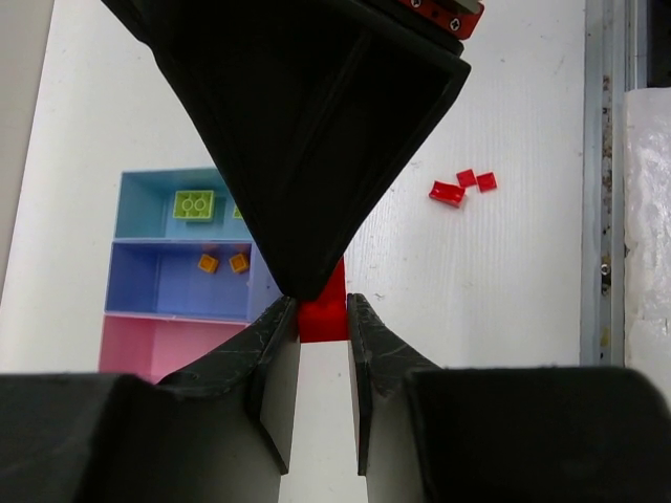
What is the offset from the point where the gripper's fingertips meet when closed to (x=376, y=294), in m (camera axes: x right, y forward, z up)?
(0.044, 0.262, -0.021)

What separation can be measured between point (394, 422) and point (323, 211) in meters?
0.07

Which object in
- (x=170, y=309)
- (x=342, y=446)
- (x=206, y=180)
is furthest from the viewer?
(x=170, y=309)

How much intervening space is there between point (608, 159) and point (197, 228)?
427mm

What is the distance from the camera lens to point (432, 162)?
1.358 ft

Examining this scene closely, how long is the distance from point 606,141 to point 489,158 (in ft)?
0.34

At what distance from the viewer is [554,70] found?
395 mm

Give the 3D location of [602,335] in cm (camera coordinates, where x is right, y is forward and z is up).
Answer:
(23.1, 35.5, -6.8)

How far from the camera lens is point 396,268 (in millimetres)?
410

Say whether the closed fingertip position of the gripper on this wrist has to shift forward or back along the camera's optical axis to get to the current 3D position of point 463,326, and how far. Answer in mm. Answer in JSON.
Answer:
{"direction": "forward", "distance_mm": 236}

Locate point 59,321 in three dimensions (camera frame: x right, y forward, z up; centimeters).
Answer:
(-35.4, 51.5, -8.1)

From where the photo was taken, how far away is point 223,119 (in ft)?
0.31

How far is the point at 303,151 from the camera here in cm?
10.2

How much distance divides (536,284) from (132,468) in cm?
39.3

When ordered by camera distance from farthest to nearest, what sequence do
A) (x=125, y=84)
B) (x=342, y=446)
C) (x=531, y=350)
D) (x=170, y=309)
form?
1. (x=125, y=84)
2. (x=170, y=309)
3. (x=342, y=446)
4. (x=531, y=350)

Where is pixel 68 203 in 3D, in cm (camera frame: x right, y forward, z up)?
(-35.6, 53.6, 7.1)

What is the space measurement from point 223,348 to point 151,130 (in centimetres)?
50.5

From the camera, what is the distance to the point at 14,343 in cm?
53.0

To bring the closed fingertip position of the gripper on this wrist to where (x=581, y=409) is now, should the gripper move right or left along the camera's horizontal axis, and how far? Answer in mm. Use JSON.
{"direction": "right", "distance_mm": 25}

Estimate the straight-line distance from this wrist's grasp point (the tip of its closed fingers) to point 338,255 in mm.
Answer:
31

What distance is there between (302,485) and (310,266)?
0.36m

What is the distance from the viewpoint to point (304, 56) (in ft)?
0.30

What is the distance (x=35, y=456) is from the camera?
0.03 m

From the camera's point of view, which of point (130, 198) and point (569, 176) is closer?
point (569, 176)

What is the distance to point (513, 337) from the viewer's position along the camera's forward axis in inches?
14.69

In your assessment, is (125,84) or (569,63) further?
(125,84)

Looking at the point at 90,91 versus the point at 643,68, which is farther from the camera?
the point at 90,91
